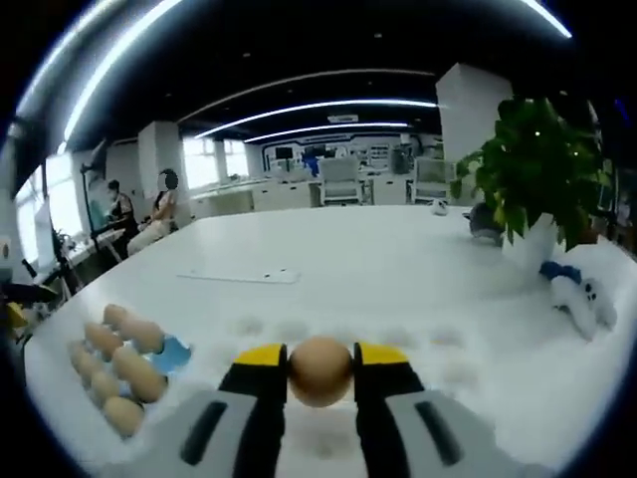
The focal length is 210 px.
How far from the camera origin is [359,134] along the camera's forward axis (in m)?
5.685

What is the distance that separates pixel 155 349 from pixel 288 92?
466.9cm

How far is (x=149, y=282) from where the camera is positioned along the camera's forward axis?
381 millimetres

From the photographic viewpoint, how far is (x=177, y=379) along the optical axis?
131 mm

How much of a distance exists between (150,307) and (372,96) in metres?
5.156

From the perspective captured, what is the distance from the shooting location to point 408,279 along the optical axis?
1.062ft

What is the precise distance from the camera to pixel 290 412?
0.377 feet

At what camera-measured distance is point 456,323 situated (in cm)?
21.3

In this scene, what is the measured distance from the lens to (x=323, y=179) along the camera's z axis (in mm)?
2353

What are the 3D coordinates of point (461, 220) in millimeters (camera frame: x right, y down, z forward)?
(478, -90, 596)

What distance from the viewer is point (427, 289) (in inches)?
11.44

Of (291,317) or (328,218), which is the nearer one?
(291,317)

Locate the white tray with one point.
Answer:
[438, 349]

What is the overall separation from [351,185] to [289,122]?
14.958 ft

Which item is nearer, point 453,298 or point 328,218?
point 453,298

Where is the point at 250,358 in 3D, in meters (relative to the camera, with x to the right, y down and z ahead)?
(-0.031, 0.049, 0.080)

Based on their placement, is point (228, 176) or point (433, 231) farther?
point (228, 176)

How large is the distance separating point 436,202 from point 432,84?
431.4cm
